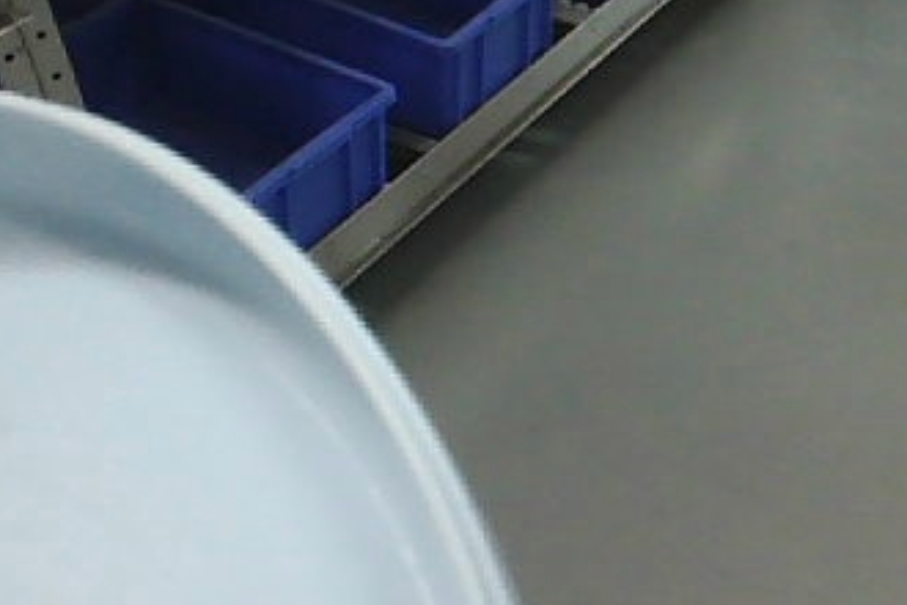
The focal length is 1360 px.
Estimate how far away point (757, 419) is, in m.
1.886
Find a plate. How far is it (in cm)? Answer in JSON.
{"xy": [78, 540], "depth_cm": 19.3}
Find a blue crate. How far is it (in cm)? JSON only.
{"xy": [284, 122], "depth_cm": 149.1}
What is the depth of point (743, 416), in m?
1.896
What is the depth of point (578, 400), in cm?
199.9
